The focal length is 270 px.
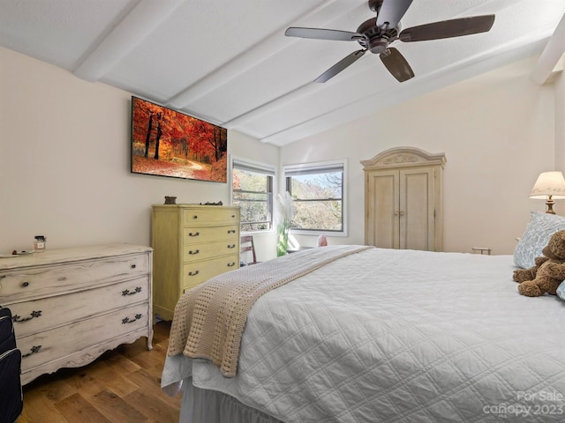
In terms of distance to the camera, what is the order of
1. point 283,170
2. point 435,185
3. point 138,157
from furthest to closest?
1. point 283,170
2. point 435,185
3. point 138,157

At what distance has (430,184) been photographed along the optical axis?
3.27m

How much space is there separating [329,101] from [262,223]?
7.14ft

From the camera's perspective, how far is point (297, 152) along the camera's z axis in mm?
4766

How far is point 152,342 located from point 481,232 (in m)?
3.92

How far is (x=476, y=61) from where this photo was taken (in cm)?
309

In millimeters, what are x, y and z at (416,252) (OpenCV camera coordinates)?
(1166, 358, 2359)

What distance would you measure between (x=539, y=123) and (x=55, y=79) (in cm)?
494

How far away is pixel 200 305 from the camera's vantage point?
121cm

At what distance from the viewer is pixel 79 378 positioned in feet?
6.16

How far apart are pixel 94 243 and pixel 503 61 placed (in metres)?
4.85

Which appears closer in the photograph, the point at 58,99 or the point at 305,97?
the point at 58,99

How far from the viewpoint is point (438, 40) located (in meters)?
2.66

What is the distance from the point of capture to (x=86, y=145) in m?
2.38

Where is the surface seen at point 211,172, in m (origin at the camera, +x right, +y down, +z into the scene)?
(-0.90, -0.50, 3.44)

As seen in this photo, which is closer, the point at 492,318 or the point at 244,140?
the point at 492,318

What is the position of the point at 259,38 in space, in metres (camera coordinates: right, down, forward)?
(-0.19, -1.45, 2.26)

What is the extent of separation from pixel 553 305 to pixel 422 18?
2.44 meters

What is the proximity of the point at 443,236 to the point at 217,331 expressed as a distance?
345cm

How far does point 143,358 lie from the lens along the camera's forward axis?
2.15 meters

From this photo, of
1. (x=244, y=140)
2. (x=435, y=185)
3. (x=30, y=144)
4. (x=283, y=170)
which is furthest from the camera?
(x=283, y=170)

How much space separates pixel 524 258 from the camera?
5.18 ft

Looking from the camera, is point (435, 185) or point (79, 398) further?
point (435, 185)
